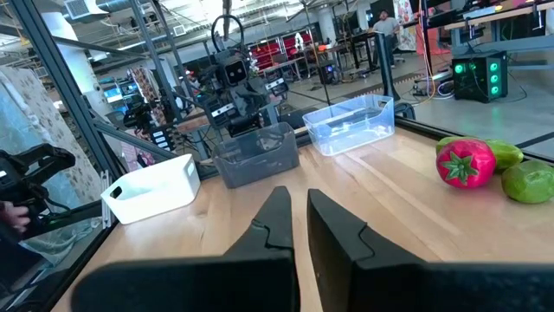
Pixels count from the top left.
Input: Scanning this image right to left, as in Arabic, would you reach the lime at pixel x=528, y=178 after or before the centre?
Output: before
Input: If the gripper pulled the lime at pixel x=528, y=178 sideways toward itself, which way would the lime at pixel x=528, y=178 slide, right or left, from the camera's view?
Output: left
